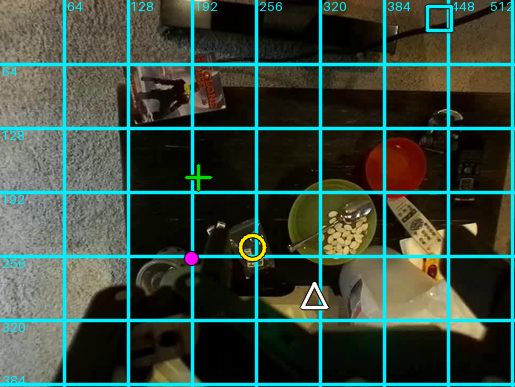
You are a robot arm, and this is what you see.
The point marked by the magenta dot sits 846 millimeters from the camera.
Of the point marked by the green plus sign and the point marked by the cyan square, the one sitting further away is the point marked by the cyan square.
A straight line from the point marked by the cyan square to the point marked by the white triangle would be 866 millimeters long.
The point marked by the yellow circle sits 836 millimeters from the camera.
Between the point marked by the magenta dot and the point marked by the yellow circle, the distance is 134 millimeters.
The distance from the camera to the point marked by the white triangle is 845 millimeters.
